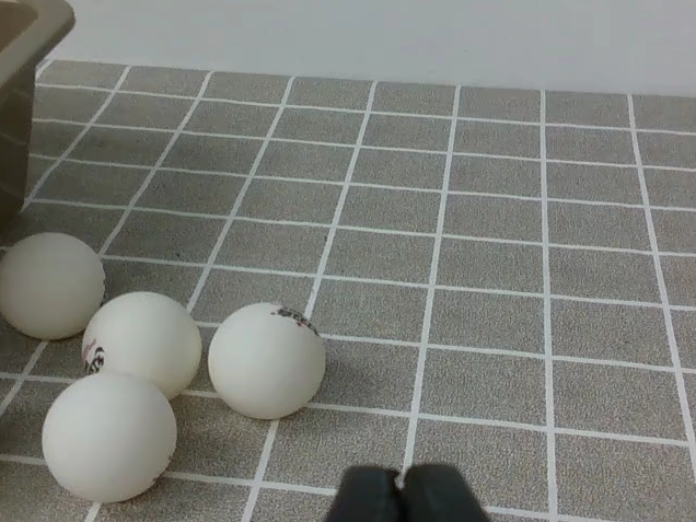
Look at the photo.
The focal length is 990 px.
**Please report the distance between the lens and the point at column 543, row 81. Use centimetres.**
The depth is 57.6 centimetres.

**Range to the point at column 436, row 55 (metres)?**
Estimated at 0.573 metres.

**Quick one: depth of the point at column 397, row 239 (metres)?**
I'd say 0.448 metres.

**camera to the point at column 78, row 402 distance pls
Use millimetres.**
Looks like 306 millimetres.

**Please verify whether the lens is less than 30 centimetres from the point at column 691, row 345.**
nope

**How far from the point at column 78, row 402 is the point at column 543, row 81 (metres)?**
My estimate is 0.364 metres.

